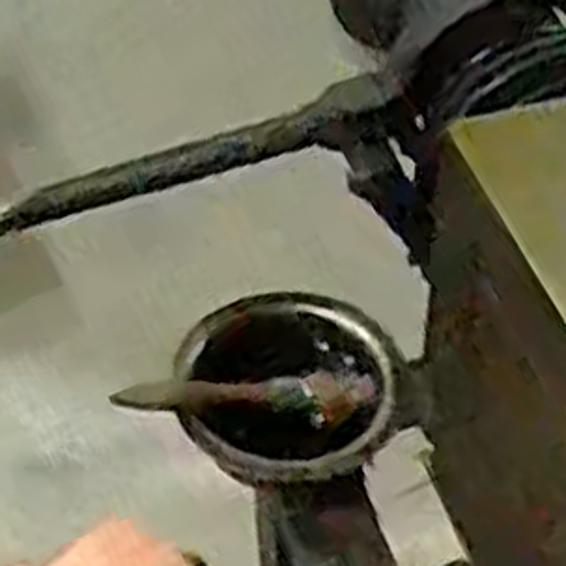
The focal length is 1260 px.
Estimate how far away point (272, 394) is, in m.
0.703
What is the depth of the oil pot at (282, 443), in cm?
72.8
